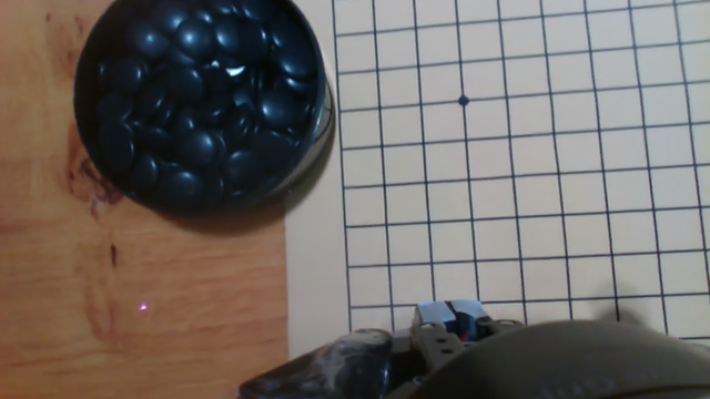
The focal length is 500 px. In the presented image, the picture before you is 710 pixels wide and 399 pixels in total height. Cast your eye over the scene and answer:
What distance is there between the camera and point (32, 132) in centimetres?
31.1

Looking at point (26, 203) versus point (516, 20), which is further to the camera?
point (26, 203)

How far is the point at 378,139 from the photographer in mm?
288

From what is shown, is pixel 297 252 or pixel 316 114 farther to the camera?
pixel 297 252

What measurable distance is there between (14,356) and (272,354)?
0.157 metres

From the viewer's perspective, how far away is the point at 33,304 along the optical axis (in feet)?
0.988

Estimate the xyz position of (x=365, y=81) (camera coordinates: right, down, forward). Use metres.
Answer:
(0.002, -0.071, 0.292)

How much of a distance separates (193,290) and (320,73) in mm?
146

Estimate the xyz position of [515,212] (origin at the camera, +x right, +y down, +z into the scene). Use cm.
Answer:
(8.4, 0.5, 27.6)

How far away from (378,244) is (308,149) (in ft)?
0.230

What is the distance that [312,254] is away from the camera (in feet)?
0.940

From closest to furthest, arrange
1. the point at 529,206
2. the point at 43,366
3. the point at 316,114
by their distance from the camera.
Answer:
the point at 316,114 → the point at 529,206 → the point at 43,366

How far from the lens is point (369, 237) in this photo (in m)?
0.284

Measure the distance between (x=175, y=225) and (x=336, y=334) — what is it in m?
0.114

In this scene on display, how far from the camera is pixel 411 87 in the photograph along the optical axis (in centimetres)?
28.9

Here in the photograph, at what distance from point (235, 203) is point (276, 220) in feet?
0.135

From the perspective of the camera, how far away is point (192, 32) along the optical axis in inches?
10.54

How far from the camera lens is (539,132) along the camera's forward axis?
0.279 metres

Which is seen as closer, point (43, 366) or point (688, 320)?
point (688, 320)

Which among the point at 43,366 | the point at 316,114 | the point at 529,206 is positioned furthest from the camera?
the point at 43,366

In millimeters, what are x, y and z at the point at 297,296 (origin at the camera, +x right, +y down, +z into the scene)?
(-37, 53, 285)

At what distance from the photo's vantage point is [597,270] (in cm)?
26.9

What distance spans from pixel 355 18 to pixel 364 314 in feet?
0.563
